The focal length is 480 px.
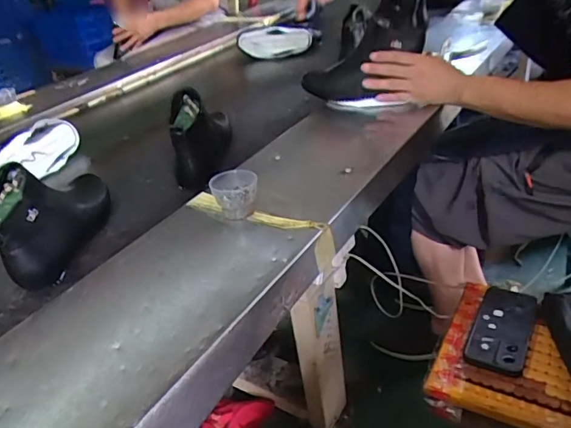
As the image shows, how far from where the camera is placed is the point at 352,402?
1.191 metres

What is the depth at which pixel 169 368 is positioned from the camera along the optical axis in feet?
1.503

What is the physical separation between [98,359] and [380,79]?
0.731 meters

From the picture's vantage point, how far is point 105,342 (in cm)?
49.4

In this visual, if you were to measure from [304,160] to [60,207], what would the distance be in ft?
1.256

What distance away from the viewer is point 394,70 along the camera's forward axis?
0.930 metres

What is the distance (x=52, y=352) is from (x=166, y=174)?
432 millimetres

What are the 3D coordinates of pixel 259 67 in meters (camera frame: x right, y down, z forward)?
(-0.092, -0.516, 1.699)

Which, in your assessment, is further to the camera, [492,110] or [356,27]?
[356,27]

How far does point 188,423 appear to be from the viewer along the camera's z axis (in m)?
0.431

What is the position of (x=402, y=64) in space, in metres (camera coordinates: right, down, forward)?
(0.224, -0.285, 0.921)

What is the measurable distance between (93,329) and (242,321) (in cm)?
16.1

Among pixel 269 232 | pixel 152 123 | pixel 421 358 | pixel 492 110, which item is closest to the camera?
pixel 269 232

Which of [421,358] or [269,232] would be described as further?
[421,358]

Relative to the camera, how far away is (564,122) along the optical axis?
82.5cm

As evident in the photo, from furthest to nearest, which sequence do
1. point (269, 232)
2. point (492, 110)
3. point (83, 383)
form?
point (492, 110) > point (269, 232) > point (83, 383)

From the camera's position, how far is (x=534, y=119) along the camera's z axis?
84.6 centimetres

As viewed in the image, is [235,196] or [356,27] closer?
[235,196]

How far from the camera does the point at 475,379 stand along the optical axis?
67.5 cm

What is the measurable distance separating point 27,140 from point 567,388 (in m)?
0.996

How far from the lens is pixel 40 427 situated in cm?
41.8

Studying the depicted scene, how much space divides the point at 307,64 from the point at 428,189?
0.842 meters

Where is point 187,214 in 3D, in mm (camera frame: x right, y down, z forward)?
(-140, 1, 689)
